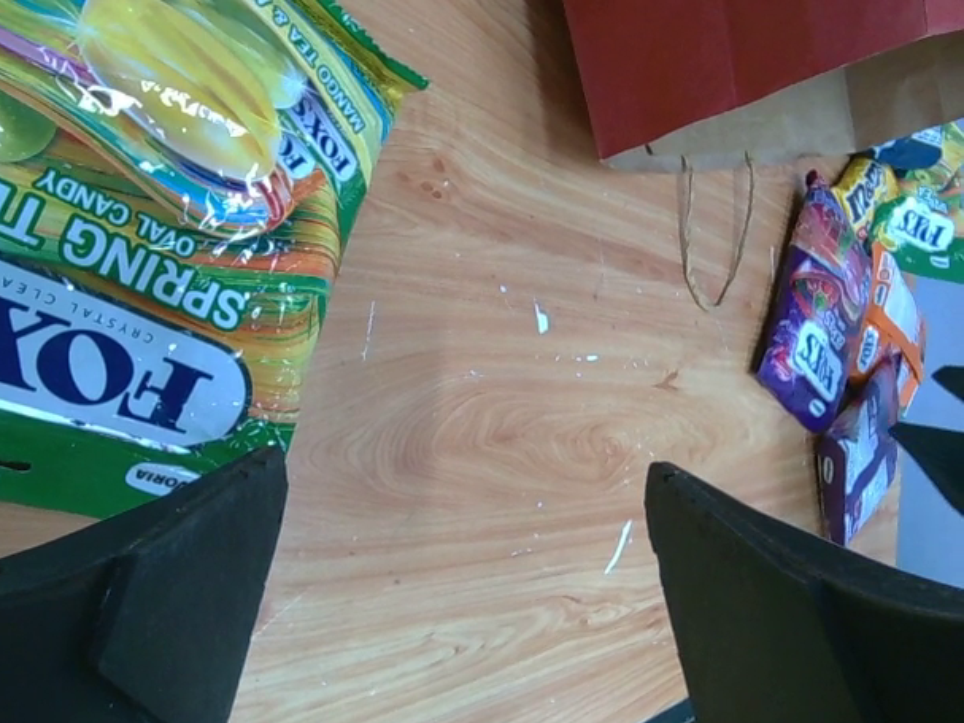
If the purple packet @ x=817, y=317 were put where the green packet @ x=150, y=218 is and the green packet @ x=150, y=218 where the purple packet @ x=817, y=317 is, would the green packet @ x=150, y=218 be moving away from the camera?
yes
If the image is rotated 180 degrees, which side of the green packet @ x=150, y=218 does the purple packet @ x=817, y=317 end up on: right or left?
left
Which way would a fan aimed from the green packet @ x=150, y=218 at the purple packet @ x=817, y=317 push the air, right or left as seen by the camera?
right
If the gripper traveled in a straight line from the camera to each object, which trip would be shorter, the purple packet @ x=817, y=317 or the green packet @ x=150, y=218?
the green packet
